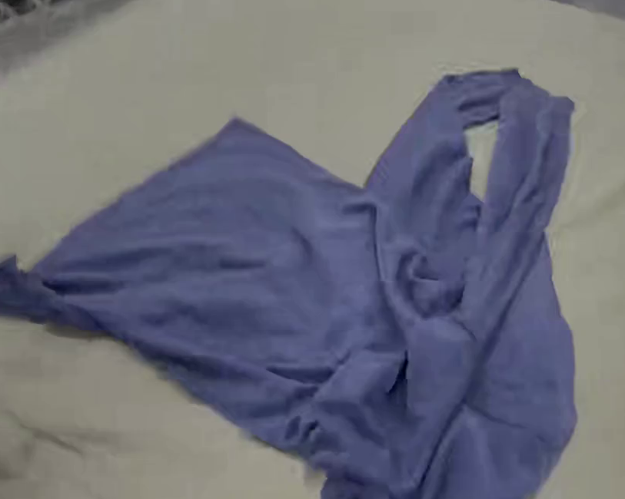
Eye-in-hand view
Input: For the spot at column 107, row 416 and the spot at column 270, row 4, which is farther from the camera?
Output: the spot at column 270, row 4
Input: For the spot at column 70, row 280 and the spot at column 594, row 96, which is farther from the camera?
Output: the spot at column 594, row 96
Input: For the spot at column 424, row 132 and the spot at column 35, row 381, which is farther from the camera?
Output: the spot at column 424, row 132
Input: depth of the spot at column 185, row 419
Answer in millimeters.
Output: approx. 283 mm
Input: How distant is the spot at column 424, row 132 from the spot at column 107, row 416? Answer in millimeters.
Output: approx. 435 mm
